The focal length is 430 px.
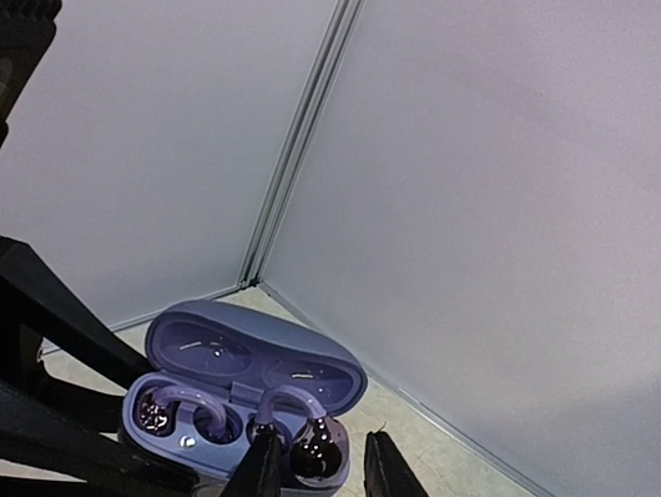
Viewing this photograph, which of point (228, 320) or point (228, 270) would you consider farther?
point (228, 270)

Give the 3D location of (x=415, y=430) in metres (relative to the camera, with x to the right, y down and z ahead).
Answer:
(0.135, 0.284, 0.618)

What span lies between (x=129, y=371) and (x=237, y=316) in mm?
36

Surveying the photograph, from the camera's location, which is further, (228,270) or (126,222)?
(228,270)

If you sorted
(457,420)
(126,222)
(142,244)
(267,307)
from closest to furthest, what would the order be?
(126,222) < (142,244) < (457,420) < (267,307)

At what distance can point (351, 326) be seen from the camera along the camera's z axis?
75.1 cm

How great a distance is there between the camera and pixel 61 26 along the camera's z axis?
32.7 centimetres

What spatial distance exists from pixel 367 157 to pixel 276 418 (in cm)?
60.9

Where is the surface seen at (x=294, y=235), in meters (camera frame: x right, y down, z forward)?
(-0.066, -0.024, 0.785)

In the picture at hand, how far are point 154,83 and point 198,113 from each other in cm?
9.3

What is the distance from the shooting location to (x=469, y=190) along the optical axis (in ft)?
1.953

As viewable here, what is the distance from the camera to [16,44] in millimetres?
60

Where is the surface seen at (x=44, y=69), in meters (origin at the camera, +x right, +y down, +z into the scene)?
(-0.291, -0.181, 0.338)

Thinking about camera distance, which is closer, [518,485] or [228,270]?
[518,485]

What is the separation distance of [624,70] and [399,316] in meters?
0.510

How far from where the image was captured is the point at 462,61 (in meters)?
0.561

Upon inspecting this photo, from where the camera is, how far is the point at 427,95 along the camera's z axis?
60.1 cm

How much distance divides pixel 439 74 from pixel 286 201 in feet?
1.173

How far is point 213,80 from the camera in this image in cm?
53.3

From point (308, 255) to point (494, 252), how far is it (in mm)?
334

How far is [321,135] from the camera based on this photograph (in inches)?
28.15

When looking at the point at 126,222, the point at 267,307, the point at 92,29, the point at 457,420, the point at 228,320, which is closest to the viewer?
the point at 228,320

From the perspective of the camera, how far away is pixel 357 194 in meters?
0.697
